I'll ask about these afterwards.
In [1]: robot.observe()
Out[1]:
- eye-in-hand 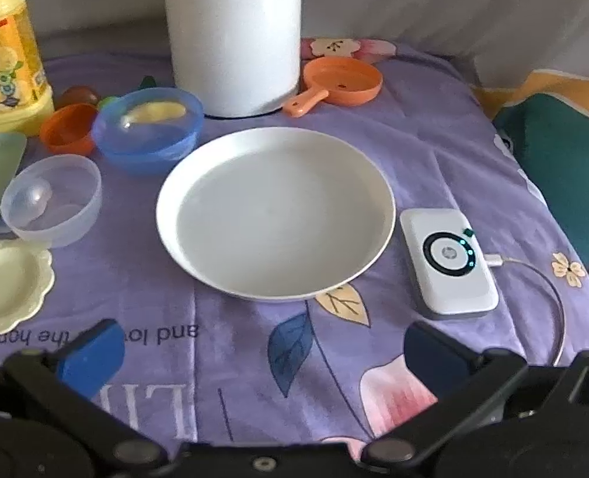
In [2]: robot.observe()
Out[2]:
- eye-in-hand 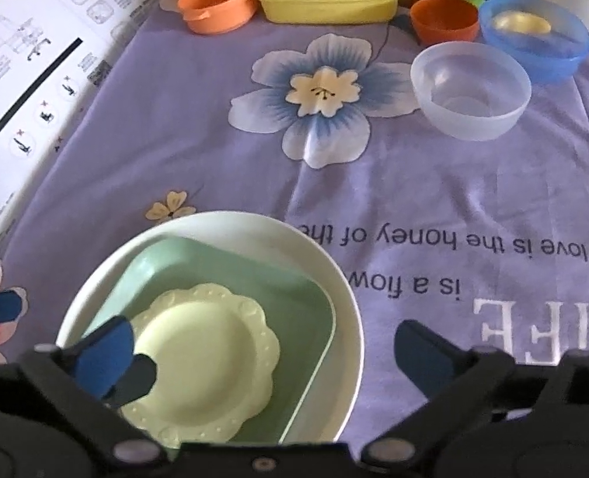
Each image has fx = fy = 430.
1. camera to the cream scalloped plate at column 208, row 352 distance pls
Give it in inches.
9.4
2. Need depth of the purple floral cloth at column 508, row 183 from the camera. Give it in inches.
10.8
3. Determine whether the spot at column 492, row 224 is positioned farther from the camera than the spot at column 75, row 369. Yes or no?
yes
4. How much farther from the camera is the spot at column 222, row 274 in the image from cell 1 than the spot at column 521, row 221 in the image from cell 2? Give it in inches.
2.5
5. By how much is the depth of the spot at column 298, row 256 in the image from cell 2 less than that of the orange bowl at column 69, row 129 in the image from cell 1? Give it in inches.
5.7
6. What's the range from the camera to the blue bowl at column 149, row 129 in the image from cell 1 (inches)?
16.7
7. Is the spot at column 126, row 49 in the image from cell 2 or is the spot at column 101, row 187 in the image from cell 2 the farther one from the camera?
spot at column 126, row 49 in the image from cell 2
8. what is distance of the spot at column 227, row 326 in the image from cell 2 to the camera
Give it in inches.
9.6
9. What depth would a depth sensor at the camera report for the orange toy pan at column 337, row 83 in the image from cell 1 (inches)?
19.7
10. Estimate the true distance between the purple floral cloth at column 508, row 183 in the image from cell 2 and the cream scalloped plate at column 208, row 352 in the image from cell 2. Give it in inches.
8.9
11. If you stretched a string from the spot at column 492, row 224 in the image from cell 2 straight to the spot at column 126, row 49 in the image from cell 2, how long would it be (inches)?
17.4
